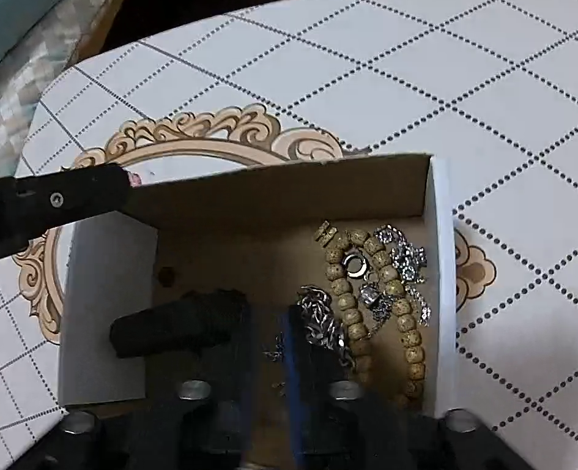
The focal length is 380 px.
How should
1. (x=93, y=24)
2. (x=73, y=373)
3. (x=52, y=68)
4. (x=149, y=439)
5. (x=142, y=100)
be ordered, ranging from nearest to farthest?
1. (x=149, y=439)
2. (x=73, y=373)
3. (x=142, y=100)
4. (x=52, y=68)
5. (x=93, y=24)

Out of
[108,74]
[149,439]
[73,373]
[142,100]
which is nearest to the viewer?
[149,439]

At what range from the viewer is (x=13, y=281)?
0.962 ft

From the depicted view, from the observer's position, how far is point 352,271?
200mm

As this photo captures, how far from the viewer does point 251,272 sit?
21.8cm

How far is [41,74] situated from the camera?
0.383 m

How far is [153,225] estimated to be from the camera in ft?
0.758

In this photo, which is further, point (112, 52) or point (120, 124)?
point (112, 52)

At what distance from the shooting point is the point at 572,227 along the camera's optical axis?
167 millimetres

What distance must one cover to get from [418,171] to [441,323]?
6.2 centimetres

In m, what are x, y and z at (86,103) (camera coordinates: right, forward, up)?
(-0.200, 0.319, 0.129)

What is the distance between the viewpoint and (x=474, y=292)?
179 mm

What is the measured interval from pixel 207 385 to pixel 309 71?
0.222 metres

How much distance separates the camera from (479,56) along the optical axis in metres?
0.207

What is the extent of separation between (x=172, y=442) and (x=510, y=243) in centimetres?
18.6

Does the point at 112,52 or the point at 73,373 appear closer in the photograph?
the point at 73,373

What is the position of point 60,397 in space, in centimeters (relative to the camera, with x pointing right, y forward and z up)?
(-11.6, 15.6, -8.6)

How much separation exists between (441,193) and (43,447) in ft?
0.453

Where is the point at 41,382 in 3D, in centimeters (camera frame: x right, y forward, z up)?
(-20.7, 25.3, -12.9)

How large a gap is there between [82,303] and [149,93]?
0.194 metres

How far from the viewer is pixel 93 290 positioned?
0.186 metres

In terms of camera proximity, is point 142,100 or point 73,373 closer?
point 73,373

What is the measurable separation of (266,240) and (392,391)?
11.0cm
